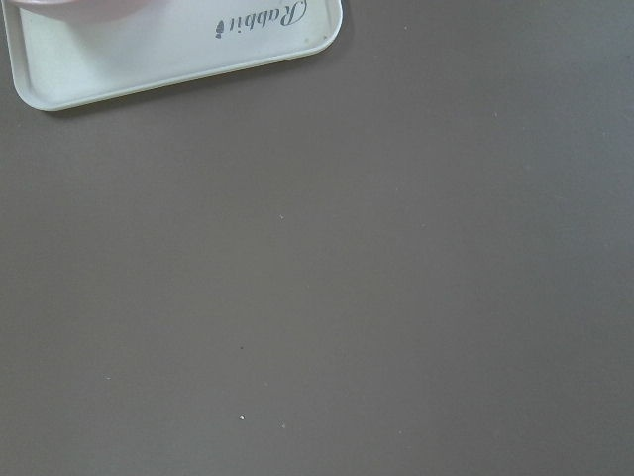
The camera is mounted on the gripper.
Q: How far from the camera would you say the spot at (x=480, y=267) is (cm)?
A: 40.3cm.
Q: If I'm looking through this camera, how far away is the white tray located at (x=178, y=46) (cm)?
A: Maybe 42.2cm.
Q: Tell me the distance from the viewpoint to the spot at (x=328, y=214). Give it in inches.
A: Looks like 16.2in.
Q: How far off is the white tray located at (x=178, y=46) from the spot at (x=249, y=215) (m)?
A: Around 0.169m.
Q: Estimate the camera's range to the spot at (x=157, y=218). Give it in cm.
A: I'd estimate 42.0cm.
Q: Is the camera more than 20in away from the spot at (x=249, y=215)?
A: nope
